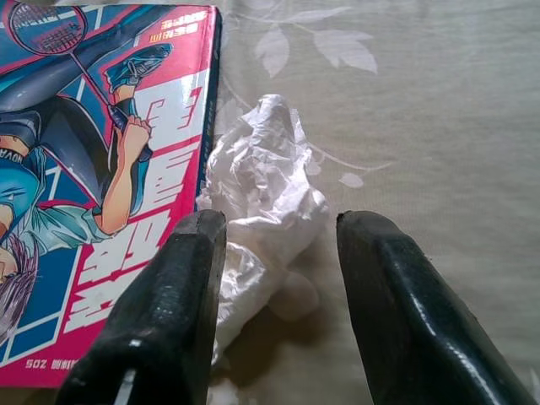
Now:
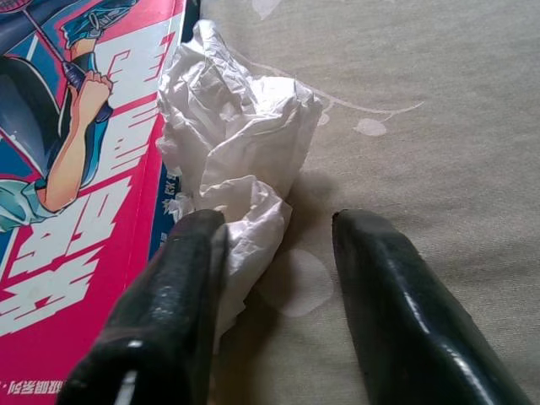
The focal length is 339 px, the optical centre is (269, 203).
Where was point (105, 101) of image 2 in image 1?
[146, 144]
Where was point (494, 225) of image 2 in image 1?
[433, 261]
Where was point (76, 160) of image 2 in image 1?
[124, 193]
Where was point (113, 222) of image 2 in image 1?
[157, 245]
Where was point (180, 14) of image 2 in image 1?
[206, 71]
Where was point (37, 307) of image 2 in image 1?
[102, 308]
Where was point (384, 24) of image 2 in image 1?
[368, 92]
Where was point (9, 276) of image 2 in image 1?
[78, 283]
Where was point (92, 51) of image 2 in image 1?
[132, 97]
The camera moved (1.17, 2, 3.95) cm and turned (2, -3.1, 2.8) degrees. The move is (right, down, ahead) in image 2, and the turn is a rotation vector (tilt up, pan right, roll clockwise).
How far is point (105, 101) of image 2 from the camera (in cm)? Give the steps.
Match in image 1: (146, 144)
Lens distortion: small
Corrected for the turn = (146, 144) rotated by (-2, 3.1, -2.8) degrees = (165, 163)
Disparity in y = 163 - 101 = 62 px
Pixels from centre = 163 - 203 = -40 px
Depth = (focal length · move down - pixels from centre · move ahead) / disparity = (339 · 2 - (-40) · 3.95) / 62 = (678 - (-158)) / 62 = 836 / 62 = 13.5 cm
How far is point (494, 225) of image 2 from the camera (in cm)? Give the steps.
Match in image 1: (433, 261)
Lens distortion: small
Corrected for the turn = (433, 261) rotated by (-2, 3.1, -2.8) degrees = (460, 266)
Disparity in y = 266 - 225 = 41 px
Pixels from centre = 266 - 203 = 63 px
Depth = (focal length · move down - pixels from centre · move ahead) / disparity = (339 · 2 - 63 · 3.95) / 41 = (678 - 248.85) / 41 = 429.15 / 41 = 10.5 cm
